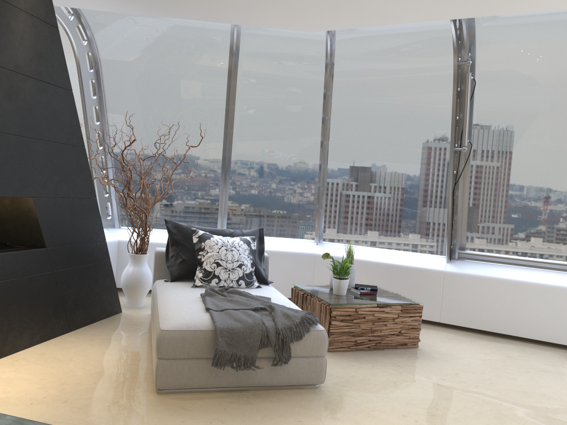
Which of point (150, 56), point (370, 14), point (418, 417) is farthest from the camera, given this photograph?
point (150, 56)

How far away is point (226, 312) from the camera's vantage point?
3427mm

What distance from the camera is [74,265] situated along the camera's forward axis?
4210mm

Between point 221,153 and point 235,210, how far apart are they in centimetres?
78

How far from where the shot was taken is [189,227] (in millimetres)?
4748

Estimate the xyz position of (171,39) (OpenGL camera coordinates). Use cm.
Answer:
(-127, 196, -557)

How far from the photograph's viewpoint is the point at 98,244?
4517 mm

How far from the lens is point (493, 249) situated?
5.60 metres

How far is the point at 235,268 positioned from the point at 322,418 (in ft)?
5.78

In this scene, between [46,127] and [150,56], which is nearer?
[46,127]

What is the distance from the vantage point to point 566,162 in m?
5.02

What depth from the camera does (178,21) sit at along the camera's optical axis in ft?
17.7

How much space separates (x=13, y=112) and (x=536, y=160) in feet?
15.9

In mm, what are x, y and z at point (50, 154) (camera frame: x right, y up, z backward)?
(-1812, 454, -3813)

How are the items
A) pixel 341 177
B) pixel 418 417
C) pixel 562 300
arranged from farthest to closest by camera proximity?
pixel 341 177
pixel 562 300
pixel 418 417

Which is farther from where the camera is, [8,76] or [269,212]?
[269,212]

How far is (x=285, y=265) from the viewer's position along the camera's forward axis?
6055 mm

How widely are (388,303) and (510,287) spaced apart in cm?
156

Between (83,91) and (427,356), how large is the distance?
4.56m

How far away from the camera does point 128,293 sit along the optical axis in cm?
518

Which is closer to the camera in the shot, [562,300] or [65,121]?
[65,121]

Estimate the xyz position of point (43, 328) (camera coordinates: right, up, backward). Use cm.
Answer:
(-191, -93, -390)

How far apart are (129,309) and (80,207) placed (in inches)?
56.2
